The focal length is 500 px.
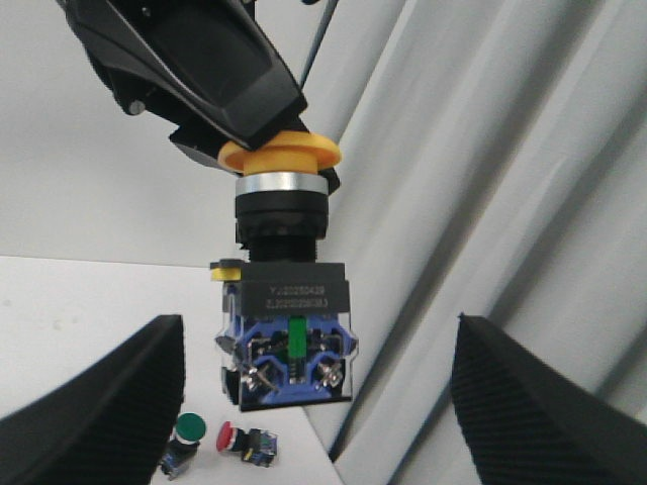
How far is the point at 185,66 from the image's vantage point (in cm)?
13.9

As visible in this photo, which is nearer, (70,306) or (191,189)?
(70,306)

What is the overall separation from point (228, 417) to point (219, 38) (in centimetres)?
67.9

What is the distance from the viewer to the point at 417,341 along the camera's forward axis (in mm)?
609

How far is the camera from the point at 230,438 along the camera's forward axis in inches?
26.34

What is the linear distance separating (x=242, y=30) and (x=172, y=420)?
0.103 metres

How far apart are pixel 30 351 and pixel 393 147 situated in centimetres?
56.6

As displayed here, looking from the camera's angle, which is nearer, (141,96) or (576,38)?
(141,96)

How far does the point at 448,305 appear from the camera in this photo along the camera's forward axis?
575 millimetres

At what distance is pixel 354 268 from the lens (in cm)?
73.3

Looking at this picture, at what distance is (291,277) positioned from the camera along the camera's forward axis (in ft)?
0.436

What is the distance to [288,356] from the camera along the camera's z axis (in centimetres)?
12.6

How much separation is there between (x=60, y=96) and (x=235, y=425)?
0.524 meters

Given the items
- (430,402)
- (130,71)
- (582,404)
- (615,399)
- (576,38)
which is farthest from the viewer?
(430,402)

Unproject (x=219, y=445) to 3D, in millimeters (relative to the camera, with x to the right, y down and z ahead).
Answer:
(-134, 287, 671)

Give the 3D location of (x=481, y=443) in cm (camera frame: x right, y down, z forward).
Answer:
(3.2, 4.3, 10.1)

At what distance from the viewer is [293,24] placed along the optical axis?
0.770m

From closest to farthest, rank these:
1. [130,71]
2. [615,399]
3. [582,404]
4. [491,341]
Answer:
[582,404], [491,341], [130,71], [615,399]

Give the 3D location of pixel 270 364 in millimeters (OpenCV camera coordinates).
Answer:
(-12, 33, 124)

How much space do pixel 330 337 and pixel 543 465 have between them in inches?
2.52

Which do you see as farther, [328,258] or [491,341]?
[328,258]

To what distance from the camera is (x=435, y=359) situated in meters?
0.588

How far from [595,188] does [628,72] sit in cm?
11.0
